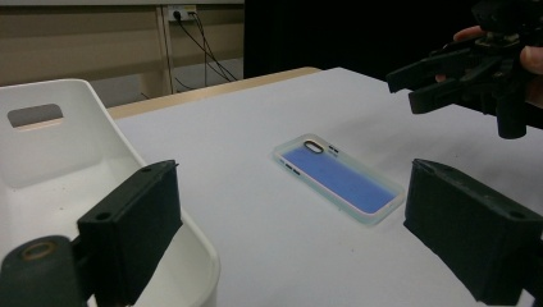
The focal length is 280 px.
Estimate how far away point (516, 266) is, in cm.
6.1
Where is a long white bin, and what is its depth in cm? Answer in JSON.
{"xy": [58, 159], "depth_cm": 28.7}
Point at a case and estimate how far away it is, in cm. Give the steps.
Pixel: (336, 178)
Opposite edges: (283, 144), (391, 211)
Span in the image = sqrt((391 - 283)^2 + (211 - 144)^2) = 127 px
Real span ≈ 15.6 cm
Depth = focal length * real span / span in the image = 280 * 15.6 / 127 = 34.4 cm
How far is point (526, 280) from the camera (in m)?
0.06
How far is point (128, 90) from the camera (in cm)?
218.1
